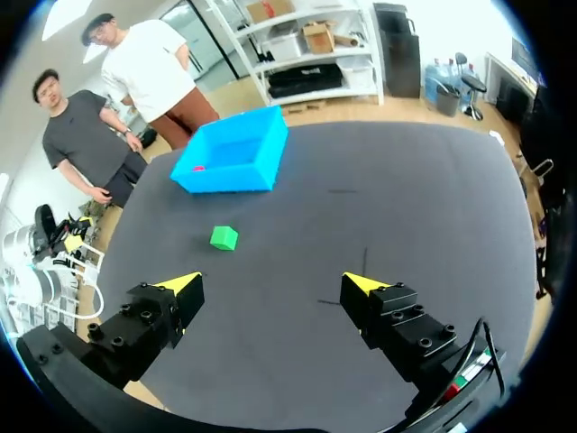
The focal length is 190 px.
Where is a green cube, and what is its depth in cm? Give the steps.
Location: (225, 238)
Edge pixels: (211, 234), (237, 241)
Size in the image = √((237 − 211)² + (241 − 234)²) = 27 px
Actual size ≈ 4.2 cm
Distance = focal length × actual size / size in the image = 190 × 4.2 / 27 = 29.6 cm
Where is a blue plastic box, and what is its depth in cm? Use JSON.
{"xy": [233, 153], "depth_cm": 42.8}
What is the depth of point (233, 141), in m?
0.443
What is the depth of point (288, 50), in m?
1.122
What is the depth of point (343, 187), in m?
0.282
